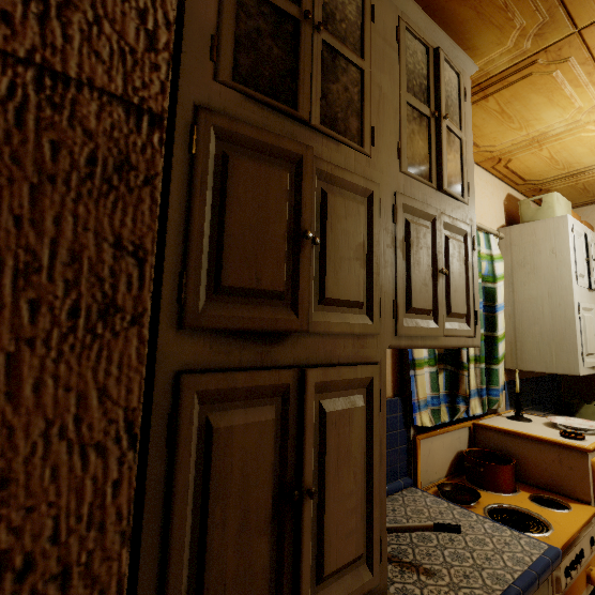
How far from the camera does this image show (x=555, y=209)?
2.58 m

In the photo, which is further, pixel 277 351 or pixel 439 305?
pixel 439 305

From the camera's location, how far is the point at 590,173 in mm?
2741

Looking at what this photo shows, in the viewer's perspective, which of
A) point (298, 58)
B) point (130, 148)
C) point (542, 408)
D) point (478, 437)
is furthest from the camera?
point (542, 408)

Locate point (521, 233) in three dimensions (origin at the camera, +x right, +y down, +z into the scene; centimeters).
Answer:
(174, -50, 264)

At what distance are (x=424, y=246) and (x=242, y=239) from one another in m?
0.73

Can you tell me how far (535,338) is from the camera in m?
2.52

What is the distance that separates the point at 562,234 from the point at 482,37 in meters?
1.58

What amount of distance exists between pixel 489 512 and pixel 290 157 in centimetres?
185

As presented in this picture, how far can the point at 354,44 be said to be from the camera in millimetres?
1071

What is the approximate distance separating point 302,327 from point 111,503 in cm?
49

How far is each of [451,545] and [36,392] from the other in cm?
151

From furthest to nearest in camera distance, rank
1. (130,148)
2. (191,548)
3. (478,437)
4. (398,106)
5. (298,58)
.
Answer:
1. (478,437)
2. (398,106)
3. (298,58)
4. (191,548)
5. (130,148)

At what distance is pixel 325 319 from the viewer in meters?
0.91

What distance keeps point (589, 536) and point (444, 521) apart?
764mm

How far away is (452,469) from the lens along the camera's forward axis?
2044mm

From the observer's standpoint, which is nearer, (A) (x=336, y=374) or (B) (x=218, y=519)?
(B) (x=218, y=519)

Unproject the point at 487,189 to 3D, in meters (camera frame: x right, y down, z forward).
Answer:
(1.53, -0.87, 2.73)

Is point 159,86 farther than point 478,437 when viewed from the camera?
No

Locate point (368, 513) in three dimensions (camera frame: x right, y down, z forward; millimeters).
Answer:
(195, 592, 962)

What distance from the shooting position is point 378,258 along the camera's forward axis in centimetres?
105

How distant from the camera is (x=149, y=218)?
49 centimetres

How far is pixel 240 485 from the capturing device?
0.73 metres
